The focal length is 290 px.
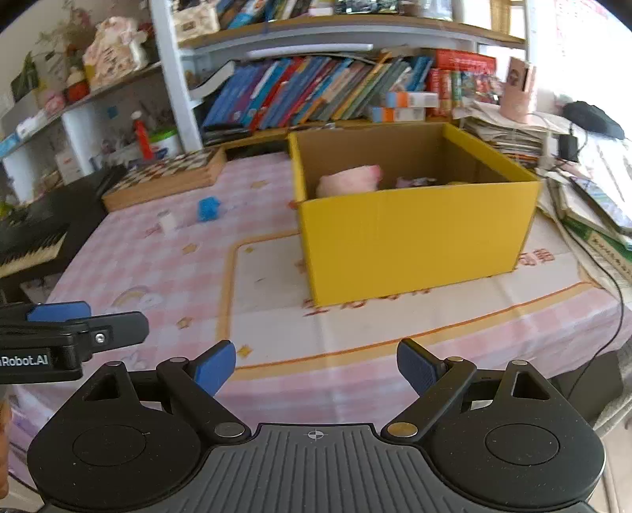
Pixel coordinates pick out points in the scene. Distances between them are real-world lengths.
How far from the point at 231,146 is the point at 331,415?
0.657 m

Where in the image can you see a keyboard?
(28, 249)

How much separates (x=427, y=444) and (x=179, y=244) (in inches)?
17.19

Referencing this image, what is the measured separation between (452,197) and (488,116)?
1.744 feet

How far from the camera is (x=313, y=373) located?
0.239 metres

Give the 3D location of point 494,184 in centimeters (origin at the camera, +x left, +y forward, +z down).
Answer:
(-15.4, 21.5, -7.7)

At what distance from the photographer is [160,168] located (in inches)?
23.12

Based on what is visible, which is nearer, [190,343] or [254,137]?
[190,343]

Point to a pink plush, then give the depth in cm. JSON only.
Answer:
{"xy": [348, 182], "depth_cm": 33.2}

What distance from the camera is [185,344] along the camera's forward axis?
27.2cm

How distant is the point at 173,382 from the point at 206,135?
0.746 meters

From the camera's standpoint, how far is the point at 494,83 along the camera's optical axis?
60.4cm

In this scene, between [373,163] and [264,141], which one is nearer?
[373,163]

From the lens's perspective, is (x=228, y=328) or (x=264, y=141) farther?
(x=264, y=141)

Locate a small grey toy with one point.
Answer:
(417, 182)

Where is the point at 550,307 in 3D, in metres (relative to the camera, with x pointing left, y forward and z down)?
(-0.258, 0.250, 0.038)

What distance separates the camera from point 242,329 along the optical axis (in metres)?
0.282

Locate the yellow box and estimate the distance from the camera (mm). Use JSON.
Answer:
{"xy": [415, 233], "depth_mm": 243}

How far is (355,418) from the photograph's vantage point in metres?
0.244

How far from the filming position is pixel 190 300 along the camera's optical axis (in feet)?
1.048

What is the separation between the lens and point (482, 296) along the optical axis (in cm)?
27.7
